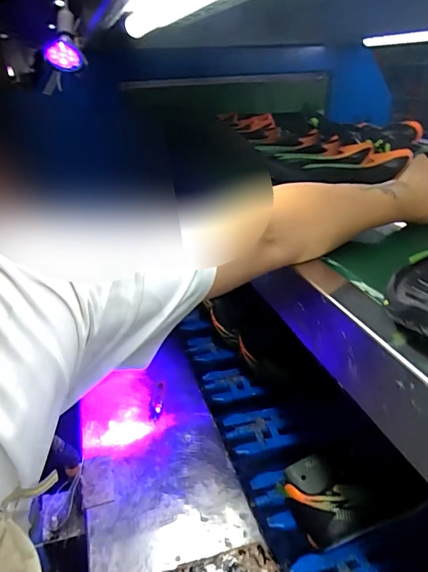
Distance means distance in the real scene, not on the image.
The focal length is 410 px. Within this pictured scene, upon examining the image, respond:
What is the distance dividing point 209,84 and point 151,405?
113.2 cm

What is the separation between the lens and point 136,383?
0.828 meters

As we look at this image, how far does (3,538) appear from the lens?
0.755ft

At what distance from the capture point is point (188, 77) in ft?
4.501

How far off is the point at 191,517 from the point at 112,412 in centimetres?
25.9

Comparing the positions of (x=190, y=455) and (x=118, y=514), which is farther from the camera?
(x=190, y=455)

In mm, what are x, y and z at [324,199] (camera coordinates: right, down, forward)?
(123, -96, 459)

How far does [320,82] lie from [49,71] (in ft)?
3.196

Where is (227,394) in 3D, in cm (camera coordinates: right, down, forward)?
(2.9, 23.2, 86.8)

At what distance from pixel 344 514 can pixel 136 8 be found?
2.557 ft

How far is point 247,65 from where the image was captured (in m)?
1.407

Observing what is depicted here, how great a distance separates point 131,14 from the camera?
2.042 ft

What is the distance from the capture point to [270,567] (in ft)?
1.694

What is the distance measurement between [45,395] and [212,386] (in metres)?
0.658

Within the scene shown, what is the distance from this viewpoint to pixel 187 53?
1.249 metres

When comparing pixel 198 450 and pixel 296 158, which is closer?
pixel 198 450

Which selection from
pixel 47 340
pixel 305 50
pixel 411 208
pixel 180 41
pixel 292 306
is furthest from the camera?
pixel 305 50

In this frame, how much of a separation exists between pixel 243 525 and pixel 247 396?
31.0cm

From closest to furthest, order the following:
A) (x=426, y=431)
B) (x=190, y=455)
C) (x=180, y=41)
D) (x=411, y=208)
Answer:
(x=426, y=431) < (x=411, y=208) < (x=190, y=455) < (x=180, y=41)

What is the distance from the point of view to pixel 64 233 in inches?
40.93

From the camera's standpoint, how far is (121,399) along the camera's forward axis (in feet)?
2.592

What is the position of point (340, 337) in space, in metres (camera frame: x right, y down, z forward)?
(0.116, 0.047, 0.376)

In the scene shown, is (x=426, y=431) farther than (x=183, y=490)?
No
